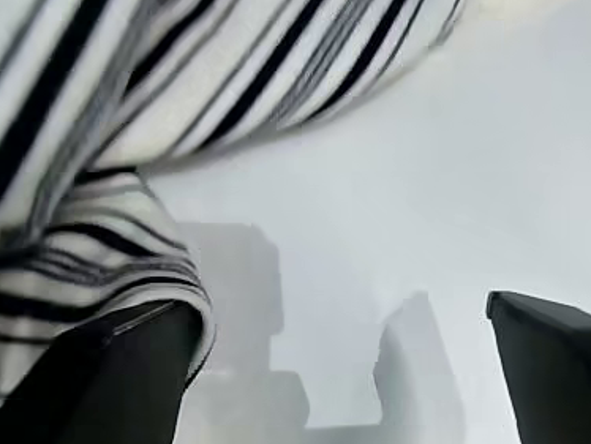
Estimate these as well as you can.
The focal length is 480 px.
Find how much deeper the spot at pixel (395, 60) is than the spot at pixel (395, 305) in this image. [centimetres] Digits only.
3.1
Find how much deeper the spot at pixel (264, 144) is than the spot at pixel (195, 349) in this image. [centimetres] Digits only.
5.0
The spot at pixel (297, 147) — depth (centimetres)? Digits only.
15.3
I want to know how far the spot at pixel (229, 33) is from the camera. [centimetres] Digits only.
15.1
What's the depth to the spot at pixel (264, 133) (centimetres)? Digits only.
15.2
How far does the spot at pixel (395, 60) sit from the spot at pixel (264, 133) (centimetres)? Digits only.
5.3
